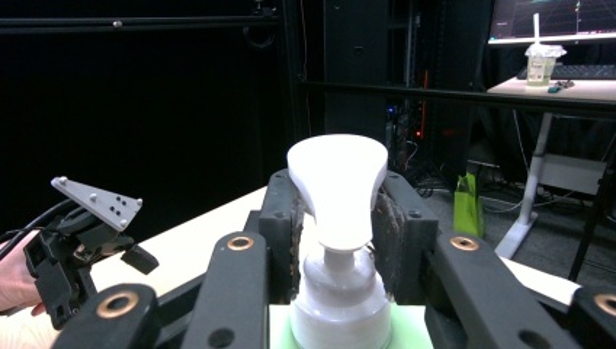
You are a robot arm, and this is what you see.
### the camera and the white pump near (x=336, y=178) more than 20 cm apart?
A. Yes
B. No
B.

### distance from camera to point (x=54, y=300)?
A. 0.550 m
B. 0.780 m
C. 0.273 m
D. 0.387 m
C.

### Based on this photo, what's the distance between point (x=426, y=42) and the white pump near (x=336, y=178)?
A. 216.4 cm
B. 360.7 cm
A.

